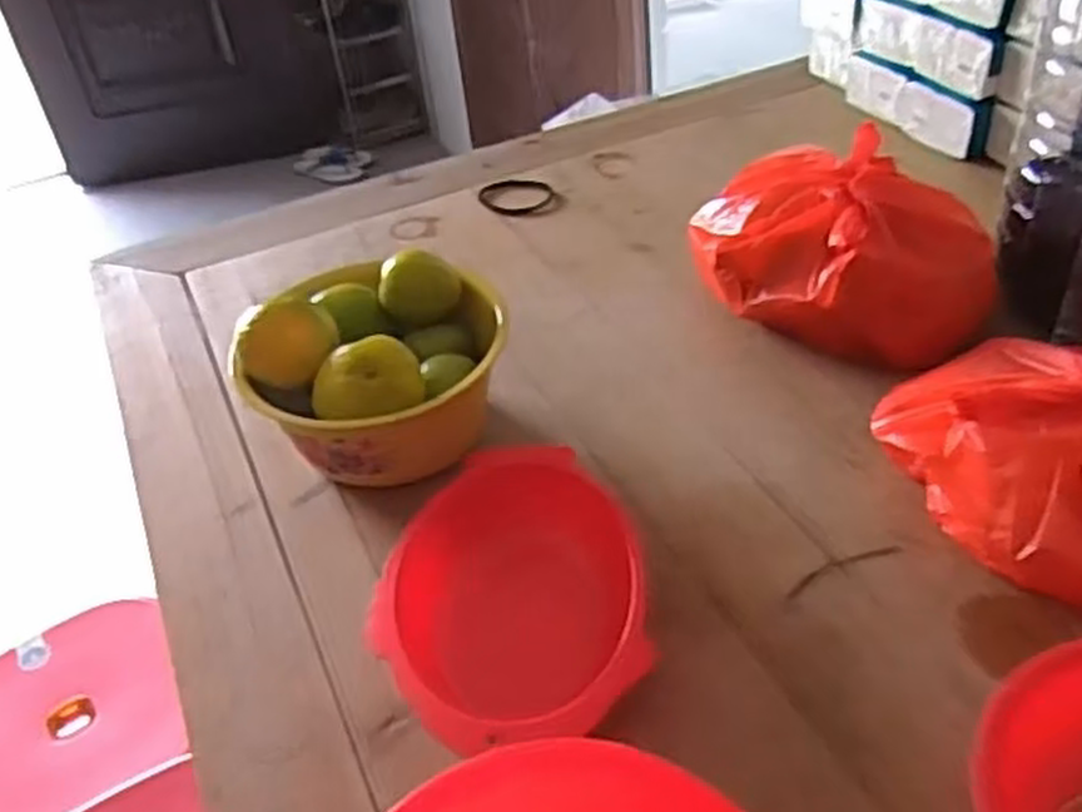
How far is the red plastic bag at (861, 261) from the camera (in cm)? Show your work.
Opposite edges: (753, 161), (950, 356)
Physical span: about 21.0 cm
Span in pixels = sqrt((950 - 753)^2 + (356 - 161)^2) = 277 px
Focal length: about 1000 px
Distance = focal length * physical span / span in pixels = 1000 * 21.0 / 277 = 75.8 cm
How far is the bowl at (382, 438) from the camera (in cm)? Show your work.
Opposite edges: (228, 351), (502, 349)
Physical span: about 18.8 cm
Span in pixels = sqrt((502 - 228)^2 + (351 - 349)^2) = 274 px
Distance = focal length * physical span / span in pixels = 1000 * 18.8 / 274 = 68.6 cm
